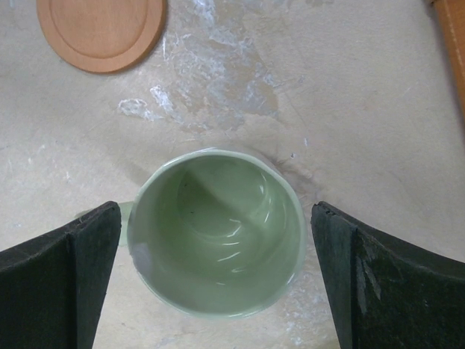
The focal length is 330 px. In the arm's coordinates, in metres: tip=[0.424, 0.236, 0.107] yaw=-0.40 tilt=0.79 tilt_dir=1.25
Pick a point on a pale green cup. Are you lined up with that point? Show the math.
Pale green cup: at (216, 225)
Going straight down, the gripper lands at: (223, 188)
Gap right in the picture ≈ -0.003 m
Gap up in the picture ≈ -0.023 m
Picture right, in the arm's axes = (cos(yaw), sin(yaw)) = (cos(-0.40), sin(-0.40)) = (0.921, -0.389)
Picture up, in the arm's axes = (-sin(yaw), cos(yaw)) = (0.389, 0.921)
Move = gap right × picture right + gap up × picture up = -0.003 × (0.921, -0.389) + (-0.023) × (0.389, 0.921) = (-0.012, -0.020) m
Goal = tip + move = (0.424, 0.236) + (-0.012, -0.020) = (0.412, 0.216) m
Length of the move = √((-0.012)² + (-0.020)²) = 0.023 m
Lined up (within 0.02 m)? 0.023 ≥ 0.02, so no
